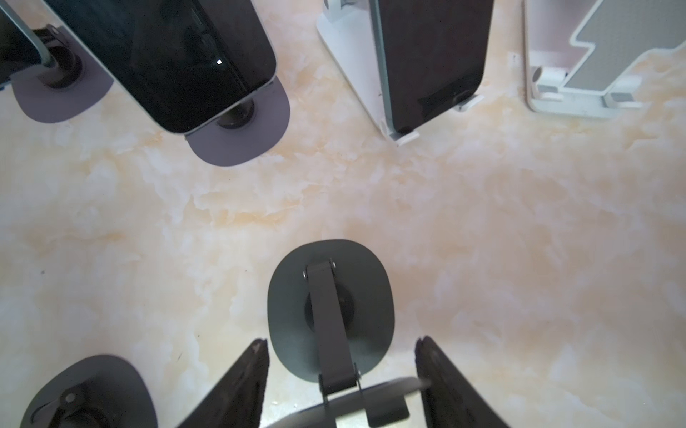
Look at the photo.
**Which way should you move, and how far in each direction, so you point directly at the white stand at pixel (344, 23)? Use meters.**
Right 0.001 m, up 0.131 m

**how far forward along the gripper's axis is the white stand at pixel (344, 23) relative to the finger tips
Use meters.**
0.174 m

